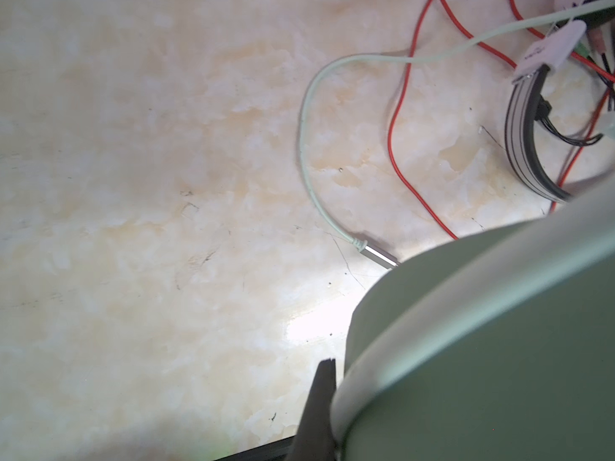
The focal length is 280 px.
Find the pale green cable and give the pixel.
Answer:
[303,150]

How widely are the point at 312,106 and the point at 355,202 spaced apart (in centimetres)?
9.3

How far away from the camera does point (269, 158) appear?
0.266 meters

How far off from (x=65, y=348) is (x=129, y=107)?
0.694 ft

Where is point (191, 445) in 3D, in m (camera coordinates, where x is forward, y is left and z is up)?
(0.301, 0.109, -0.194)

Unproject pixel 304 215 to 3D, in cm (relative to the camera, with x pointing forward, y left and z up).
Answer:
(27.1, 0.1, 1.4)

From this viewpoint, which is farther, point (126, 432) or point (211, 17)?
point (126, 432)

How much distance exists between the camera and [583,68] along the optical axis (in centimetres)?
24.5

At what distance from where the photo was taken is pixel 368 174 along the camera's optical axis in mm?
264

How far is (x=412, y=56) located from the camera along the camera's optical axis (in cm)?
24.9

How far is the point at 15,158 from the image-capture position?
27.3cm

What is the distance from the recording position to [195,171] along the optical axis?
0.270 m

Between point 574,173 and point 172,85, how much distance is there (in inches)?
15.66

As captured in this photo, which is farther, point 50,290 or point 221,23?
point 50,290

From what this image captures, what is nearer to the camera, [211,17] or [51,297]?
[211,17]

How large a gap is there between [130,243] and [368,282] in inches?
8.76

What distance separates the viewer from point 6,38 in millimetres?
262

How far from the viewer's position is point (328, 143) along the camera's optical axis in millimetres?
262
